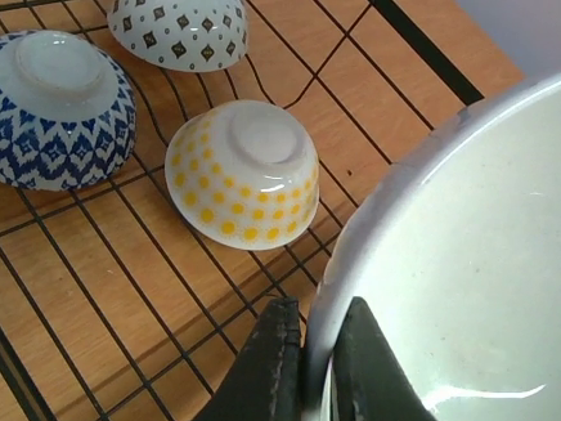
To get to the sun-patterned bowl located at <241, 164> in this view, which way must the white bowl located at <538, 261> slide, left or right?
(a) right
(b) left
b
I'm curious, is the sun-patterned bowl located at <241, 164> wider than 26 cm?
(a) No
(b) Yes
a
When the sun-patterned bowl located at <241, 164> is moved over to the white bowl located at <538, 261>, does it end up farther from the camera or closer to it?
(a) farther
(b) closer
b
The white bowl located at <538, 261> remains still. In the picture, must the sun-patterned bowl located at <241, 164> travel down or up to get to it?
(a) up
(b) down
b
